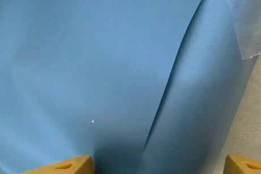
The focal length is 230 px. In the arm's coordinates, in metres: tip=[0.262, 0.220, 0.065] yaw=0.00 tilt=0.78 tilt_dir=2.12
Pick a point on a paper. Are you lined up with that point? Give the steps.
Paper: at (91, 52)
Spot straight below the gripper: (159, 165)
Error right in the image ≈ -0.026 m
Error up in the image ≈ 0.050 m
Image right, in the arm's axes = (cos(yaw), sin(yaw)) = (cos(0.00), sin(0.00)) = (1.000, 0.000)
Image up, in the arm's axes = (-sin(yaw), cos(yaw)) = (0.000, 1.000)
Move = error right · image right + error up · image up = -0.026 · (1.000, 0.000) + 0.050 · (0.000, 1.000) = (-0.026, 0.050) m
Goal = tip + move = (0.262, 0.220) + (-0.026, 0.050) = (0.236, 0.270) m
Length of the move = √((-0.026)² + 0.050²) = 0.056 m
Lined up (within 0.02 m)? 0.056 ≥ 0.02, so no
